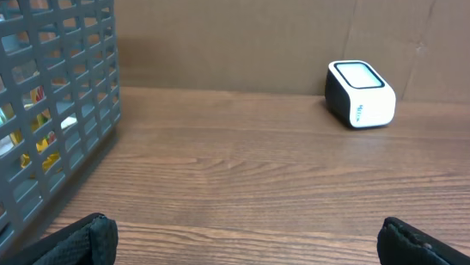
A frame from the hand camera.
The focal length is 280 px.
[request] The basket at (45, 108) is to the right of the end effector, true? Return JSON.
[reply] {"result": false}
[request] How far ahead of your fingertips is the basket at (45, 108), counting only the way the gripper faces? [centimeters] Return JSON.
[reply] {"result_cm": 16.2}
